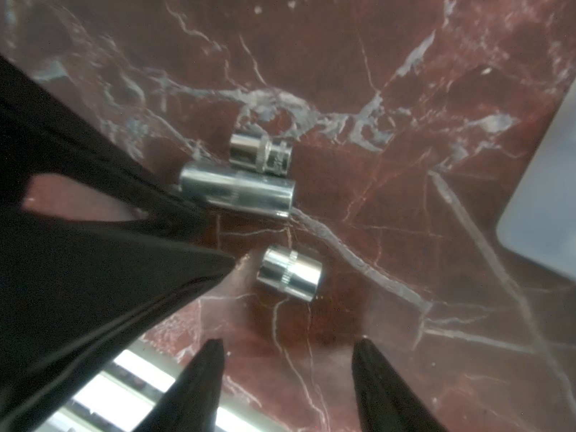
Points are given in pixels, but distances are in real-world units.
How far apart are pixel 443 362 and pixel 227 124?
14.9cm

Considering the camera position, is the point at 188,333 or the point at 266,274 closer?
the point at 266,274

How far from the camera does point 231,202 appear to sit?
0.354 feet

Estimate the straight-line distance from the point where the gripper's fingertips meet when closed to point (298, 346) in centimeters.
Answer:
3.0

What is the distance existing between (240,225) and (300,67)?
7.4cm

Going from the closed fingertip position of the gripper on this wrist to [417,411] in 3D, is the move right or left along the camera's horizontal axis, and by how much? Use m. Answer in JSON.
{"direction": "right", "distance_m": 0.033}

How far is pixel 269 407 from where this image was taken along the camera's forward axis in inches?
5.00

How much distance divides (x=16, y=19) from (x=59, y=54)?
0.084 ft

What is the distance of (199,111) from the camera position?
0.373 ft

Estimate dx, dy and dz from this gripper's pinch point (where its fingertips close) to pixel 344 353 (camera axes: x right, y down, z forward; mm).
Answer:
(28, 14, 26)

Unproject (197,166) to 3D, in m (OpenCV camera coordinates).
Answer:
(-0.041, -0.021, 0.109)

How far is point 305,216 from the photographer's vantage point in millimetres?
116

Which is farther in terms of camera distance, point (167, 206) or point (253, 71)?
point (253, 71)

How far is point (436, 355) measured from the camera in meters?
0.119

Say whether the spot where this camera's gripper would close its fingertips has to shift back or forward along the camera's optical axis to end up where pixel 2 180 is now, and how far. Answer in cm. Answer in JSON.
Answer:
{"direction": "back", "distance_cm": 4.1}

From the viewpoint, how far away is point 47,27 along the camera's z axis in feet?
0.374

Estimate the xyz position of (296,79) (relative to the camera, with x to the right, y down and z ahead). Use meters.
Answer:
(0.004, -0.058, 0.110)

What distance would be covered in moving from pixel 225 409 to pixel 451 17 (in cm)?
20.3

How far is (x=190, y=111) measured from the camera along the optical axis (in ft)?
0.374

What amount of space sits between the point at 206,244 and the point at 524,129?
0.152m

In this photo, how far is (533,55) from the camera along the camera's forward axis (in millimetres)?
103

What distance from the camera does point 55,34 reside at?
114mm

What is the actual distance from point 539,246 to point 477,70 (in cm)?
7.2

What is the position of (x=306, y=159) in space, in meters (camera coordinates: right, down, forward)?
(0.008, -0.025, 0.113)
